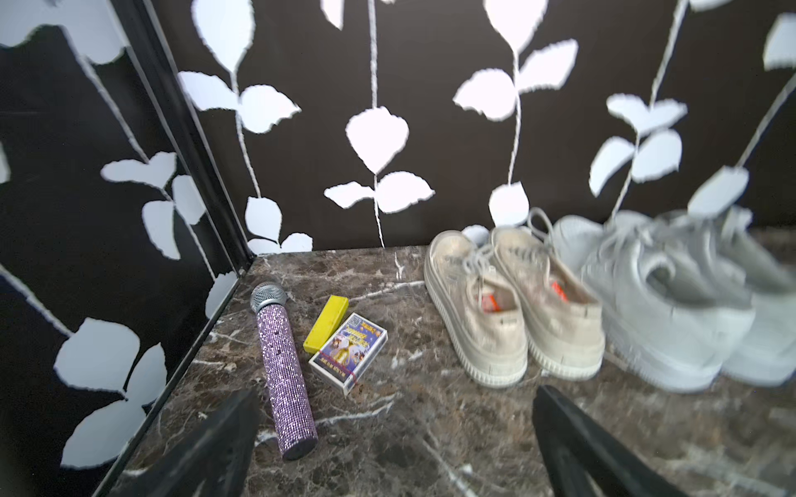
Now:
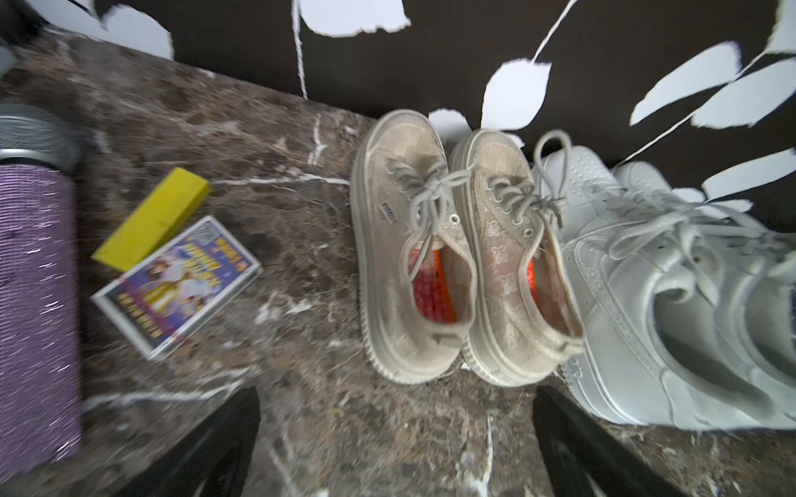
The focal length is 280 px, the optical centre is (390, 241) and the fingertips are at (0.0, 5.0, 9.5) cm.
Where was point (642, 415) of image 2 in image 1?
[691, 357]
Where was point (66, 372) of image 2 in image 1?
[306, 402]
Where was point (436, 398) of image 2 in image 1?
[529, 395]
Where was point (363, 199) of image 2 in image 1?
[436, 281]
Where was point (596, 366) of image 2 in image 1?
[642, 339]
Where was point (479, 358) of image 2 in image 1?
[547, 354]
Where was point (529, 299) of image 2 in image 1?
[556, 296]
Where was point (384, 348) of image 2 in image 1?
[476, 351]
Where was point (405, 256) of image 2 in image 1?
[469, 291]
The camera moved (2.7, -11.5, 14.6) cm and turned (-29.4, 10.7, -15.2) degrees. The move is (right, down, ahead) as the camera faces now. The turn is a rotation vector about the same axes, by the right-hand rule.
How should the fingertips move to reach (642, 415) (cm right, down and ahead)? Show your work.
Match in image 1: (691, 357)
Lens distortion: small
With the camera's turn undone = (691, 357) rotated by (29.4, -10.7, 15.2) degrees = (559, 254)
Parallax in y = 254 - 415 = -161 px
Pixels from centre = 254 - 241 = 13 px
Depth = (focal length * move down - pixels from centre * move ahead) / parallax = (280 * (-11.5) - 13 * 14.6) / (-161) = (-3220 - 189.8) / (-161) = -3409.8 / (-161) = 21.2 cm
Right of the camera ~ 19.2 cm
Down from the camera ~ 12.4 cm
From the fingertips = (right, down, depth) - fingertips = (19.2, 12.4, 21.2) - (0.0, 5.0, 9.5) = (19.2, 7.4, 11.7) cm
Between the fingers? no
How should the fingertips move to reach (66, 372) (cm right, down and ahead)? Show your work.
Match in image 1: (306, 402)
Lens distortion: small
With the camera's turn undone = (306, 402) rotated by (29.4, -10.7, 15.2) degrees = (239, 218)
Parallax in x = 239 - 66 = 173 px
Pixels from centre = 239 - 390 = -151 px
Depth = (focal length * move right - pixels from centre * move ahead) / parallax = (280 * 2.7 - (-151) * 14.6) / 173 = (756 - (-2204.6)) / 173 = 2960.6 / 173 = 17.1 cm
Right of the camera ~ -19.9 cm
Down from the camera ~ 7.6 cm
From the fingertips = (right, down, depth) - fingertips = (-19.9, 7.6, 17.1) - (0.0, 5.0, 9.5) = (-19.9, 2.6, 7.6) cm
Between the fingers? no
